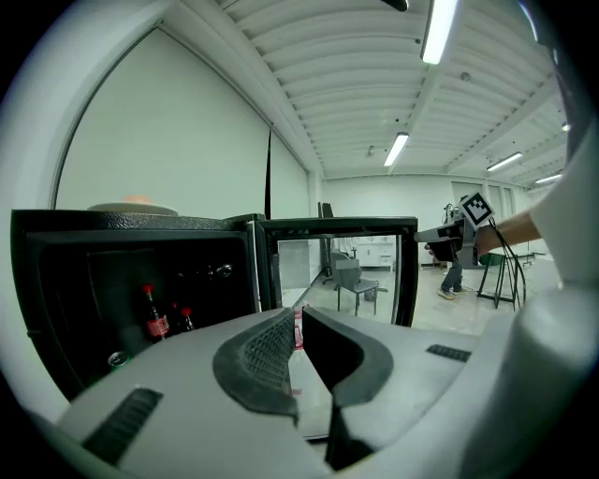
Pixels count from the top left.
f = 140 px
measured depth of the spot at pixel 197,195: 0.8 m.
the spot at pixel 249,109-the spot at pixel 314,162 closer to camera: The spot at pixel 249,109.
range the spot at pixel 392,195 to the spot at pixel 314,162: 2.4 m.
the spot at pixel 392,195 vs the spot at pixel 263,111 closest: The spot at pixel 263,111.
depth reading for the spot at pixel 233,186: 1.2 m.
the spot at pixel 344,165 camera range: 3.6 m.
